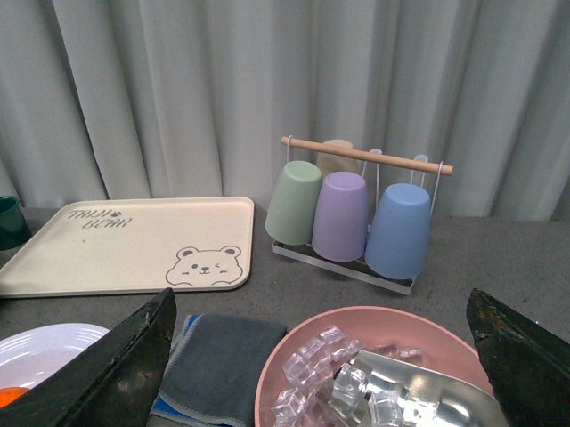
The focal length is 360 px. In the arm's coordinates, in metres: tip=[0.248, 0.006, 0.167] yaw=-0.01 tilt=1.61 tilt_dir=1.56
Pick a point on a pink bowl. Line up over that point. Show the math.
Pink bowl: at (375, 325)
Where the gripper would land: below the picture
Offset right in the picture ≈ 0.071 m
Offset up in the picture ≈ 0.169 m
Picture right, in the arm's axes = (cos(yaw), sin(yaw)) = (cos(-0.01), sin(-0.01)) = (1.000, -0.010)
Picture up, in the arm's axes = (-sin(yaw), cos(yaw)) = (0.010, 1.000)
Move = offset right · picture right + offset up · picture up = 0.071 · (1.000, -0.010) + 0.169 · (0.010, 1.000) = (0.073, 0.168) m
New position = tip + move = (0.248, 0.006) + (0.073, 0.168) = (0.321, 0.174) m
Length of the move = √(0.073² + 0.168²) = 0.183 m
Already lined up (within 0.02 m)? 0.183 ≥ 0.02, so no
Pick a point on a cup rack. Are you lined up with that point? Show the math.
Cup rack: at (357, 269)
Where the gripper would land: below the picture
Offset right in the picture ≈ 0.088 m
Offset up in the picture ≈ 0.339 m
Picture right, in the arm's axes = (cos(yaw), sin(yaw)) = (cos(-0.01), sin(-0.01)) = (1.000, -0.010)
Picture up, in the arm's axes = (-sin(yaw), cos(yaw)) = (0.010, 1.000)
Move = offset right · picture right + offset up · picture up = 0.088 · (1.000, -0.010) + 0.339 · (0.010, 1.000) = (0.091, 0.338) m
New position = tip + move = (0.248, 0.006) + (0.091, 0.338) = (0.339, 0.344) m
Length of the move = √(0.091² + 0.338²) = 0.350 m
Lined up (within 0.02 m)? 0.350 ≥ 0.02, so no
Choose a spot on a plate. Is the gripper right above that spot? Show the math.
Plate: at (32, 355)
Where the gripper would land: below the picture
Offset right in the picture ≈ -0.297 m
Offset up in the picture ≈ 0.195 m
Picture right, in the arm's axes = (cos(yaw), sin(yaw)) = (cos(-0.01), sin(-0.01)) = (1.000, -0.010)
Picture up, in the arm's axes = (-sin(yaw), cos(yaw)) = (0.010, 1.000)
Move = offset right · picture right + offset up · picture up = -0.297 · (1.000, -0.010) + 0.195 · (0.010, 1.000) = (-0.295, 0.198) m
New position = tip + move = (0.248, 0.006) + (-0.295, 0.198) = (-0.047, 0.204) m
Length of the move = √((-0.295)² + 0.198²) = 0.355 m
Lined up (within 0.02 m)? 0.355 ≥ 0.02, so no
